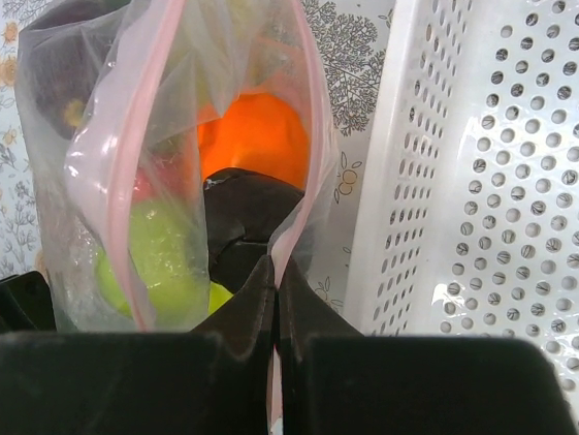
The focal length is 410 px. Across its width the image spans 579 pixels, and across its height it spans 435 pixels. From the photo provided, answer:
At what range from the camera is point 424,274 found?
9.36 inches

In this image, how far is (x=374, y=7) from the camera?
24.7cm

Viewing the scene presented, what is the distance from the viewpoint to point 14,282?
195 millimetres

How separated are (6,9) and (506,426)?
0.528 metres

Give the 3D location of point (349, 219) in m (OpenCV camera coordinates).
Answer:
(0.039, 0.001, 0.264)

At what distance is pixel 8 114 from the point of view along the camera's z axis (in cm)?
41.0

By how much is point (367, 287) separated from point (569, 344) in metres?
0.124

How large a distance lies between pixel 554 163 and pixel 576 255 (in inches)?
1.92

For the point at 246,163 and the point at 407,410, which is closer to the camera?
the point at 407,410

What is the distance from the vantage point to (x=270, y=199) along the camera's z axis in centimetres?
19.8

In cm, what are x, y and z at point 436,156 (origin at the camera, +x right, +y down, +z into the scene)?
(8.0, -3.3, 22.2)

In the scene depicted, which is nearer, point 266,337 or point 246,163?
point 266,337

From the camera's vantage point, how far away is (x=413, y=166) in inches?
7.67

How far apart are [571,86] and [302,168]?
5.57 inches

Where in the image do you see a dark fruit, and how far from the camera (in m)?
(246, 208), 0.195 m

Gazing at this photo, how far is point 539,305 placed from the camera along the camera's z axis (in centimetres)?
21.9

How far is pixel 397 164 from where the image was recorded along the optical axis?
0.579 feet

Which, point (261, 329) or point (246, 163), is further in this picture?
point (246, 163)

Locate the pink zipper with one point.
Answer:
[124, 182]
